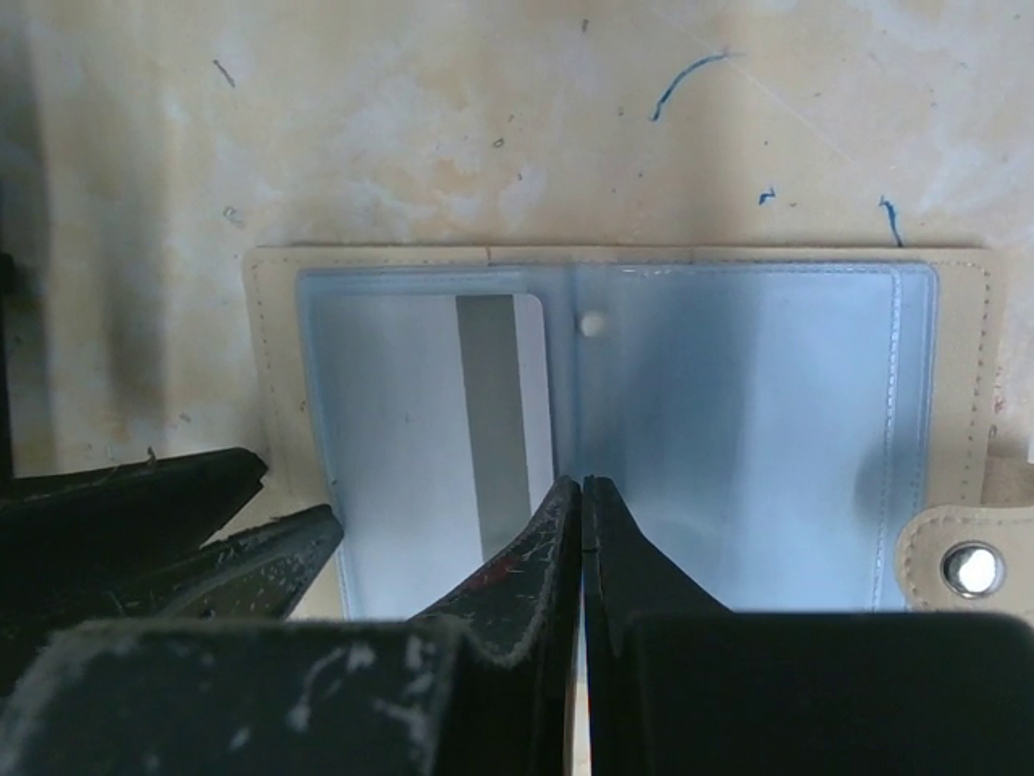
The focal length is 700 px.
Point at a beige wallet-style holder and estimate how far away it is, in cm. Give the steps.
Location: (477, 371)
Edge pixels: (267, 432), (988, 430)
Size in pixels = sqrt((988 - 267)^2 + (432 - 430)^2) = 721 px
Actual size ≈ 16.6 cm
Distance from the camera = focal length * actual size / size in pixels = 700 * 16.6 / 721 = 16.1 cm
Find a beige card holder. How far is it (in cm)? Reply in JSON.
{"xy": [996, 513], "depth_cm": 13.0}
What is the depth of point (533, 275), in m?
0.15
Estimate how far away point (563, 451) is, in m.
0.16
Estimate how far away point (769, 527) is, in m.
0.15
